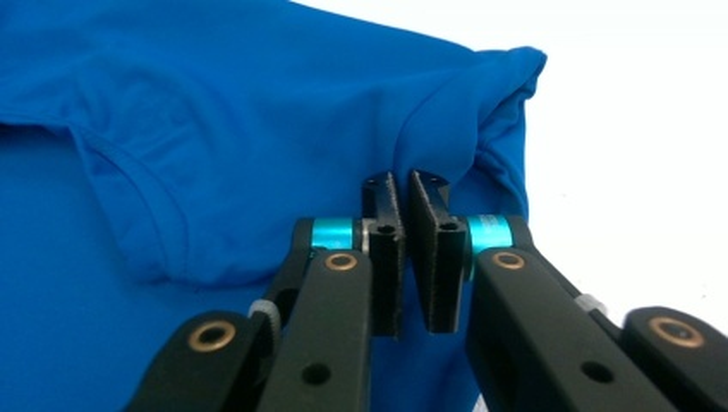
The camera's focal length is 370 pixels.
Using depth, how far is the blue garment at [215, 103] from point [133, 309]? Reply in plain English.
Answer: About 8.6cm, straight-line.
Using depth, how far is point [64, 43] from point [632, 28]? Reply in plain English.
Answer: About 27.0cm, straight-line.
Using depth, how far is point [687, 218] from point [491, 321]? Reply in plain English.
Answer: About 9.4cm, straight-line.
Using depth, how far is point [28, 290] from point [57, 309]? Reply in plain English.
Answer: About 1.8cm, straight-line.
